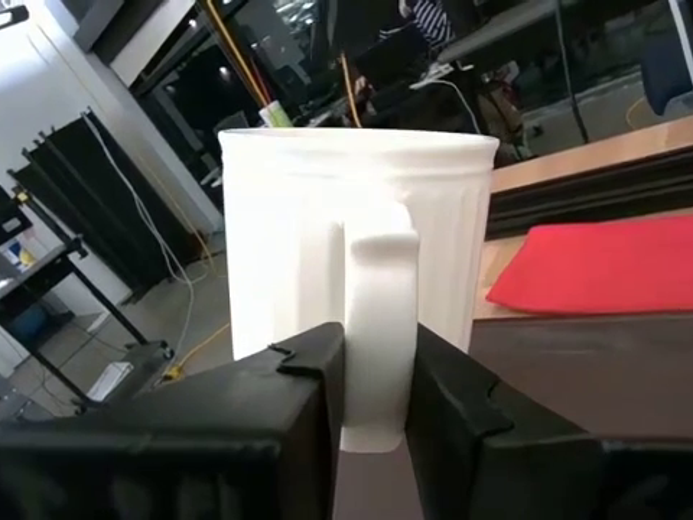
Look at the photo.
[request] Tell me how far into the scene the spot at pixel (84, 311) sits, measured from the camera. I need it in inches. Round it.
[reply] 145
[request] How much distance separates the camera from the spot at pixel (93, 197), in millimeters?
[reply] 3582
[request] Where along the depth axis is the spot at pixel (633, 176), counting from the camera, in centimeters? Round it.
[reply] 45
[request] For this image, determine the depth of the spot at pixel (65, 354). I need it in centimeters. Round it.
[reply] 342
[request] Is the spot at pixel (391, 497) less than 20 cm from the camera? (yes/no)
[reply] No
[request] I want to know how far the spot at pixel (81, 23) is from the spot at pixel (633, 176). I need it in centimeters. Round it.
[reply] 427
